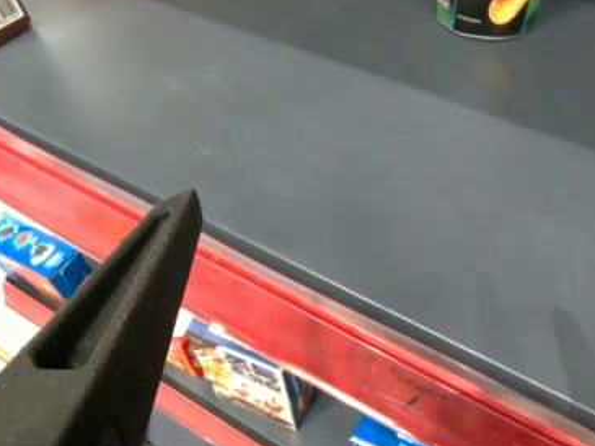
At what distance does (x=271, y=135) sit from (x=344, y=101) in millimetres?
47

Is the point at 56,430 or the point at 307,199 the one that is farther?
the point at 307,199

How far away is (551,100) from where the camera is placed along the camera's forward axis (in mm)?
284

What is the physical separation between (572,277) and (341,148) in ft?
0.42

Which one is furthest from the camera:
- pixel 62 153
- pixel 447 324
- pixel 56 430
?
pixel 62 153

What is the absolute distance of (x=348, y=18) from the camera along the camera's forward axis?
35.0cm

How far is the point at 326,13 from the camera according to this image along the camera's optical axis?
355mm

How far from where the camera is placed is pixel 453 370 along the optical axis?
0.656 ft

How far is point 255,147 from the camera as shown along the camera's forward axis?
0.929ft

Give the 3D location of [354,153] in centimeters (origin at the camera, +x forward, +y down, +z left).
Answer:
(27.2, -3.5, -3.0)

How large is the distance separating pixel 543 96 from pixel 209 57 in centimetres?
20.0

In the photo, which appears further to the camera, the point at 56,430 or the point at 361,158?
the point at 361,158

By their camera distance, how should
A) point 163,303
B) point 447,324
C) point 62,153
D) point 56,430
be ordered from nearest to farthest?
point 56,430 < point 163,303 < point 447,324 < point 62,153

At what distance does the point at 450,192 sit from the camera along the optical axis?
0.25 meters

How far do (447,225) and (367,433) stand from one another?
0.27 metres

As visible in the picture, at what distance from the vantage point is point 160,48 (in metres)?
0.34

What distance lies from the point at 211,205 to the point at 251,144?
4.4 centimetres

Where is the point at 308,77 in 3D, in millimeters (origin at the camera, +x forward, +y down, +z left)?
(313, -85, -8)

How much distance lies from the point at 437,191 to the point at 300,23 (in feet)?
0.54

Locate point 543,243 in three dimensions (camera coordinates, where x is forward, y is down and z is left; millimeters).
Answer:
(228, 9, -112)

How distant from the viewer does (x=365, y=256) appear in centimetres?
23.4

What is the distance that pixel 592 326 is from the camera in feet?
0.66
